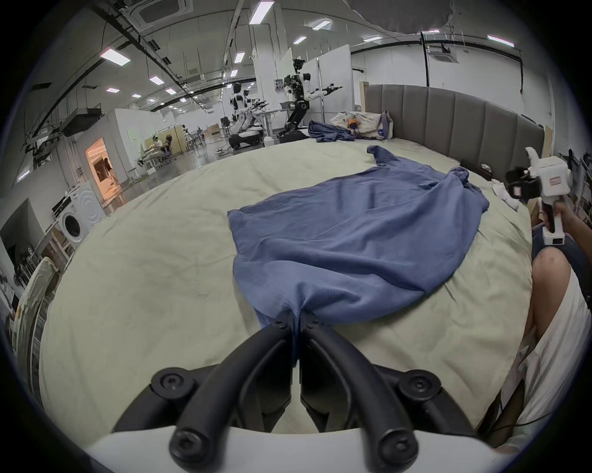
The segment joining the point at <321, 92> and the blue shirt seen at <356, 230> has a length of 267.3 cm.
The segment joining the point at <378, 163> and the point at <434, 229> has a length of 34.1 cm.
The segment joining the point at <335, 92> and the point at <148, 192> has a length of 313.0 cm.
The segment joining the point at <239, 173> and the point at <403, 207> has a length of 51.9 cm.
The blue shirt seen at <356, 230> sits 23.6 cm from the camera.
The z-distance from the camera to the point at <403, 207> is 25.7 cm.
